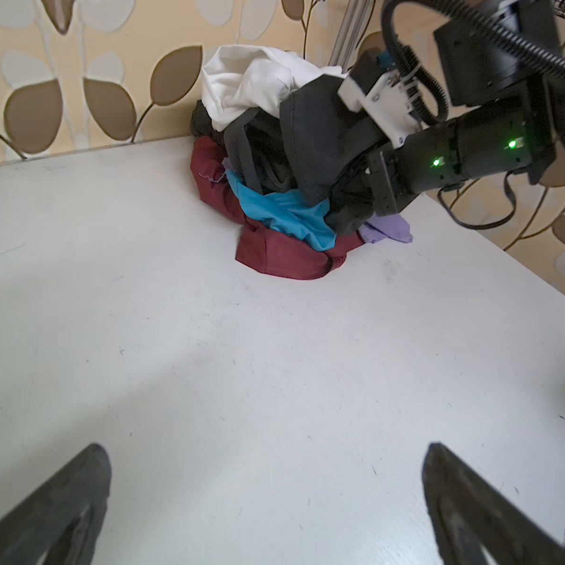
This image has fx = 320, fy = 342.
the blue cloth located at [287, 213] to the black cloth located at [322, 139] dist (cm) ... 9.9
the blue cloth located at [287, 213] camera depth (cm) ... 42.1
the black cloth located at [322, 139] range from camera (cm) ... 35.3
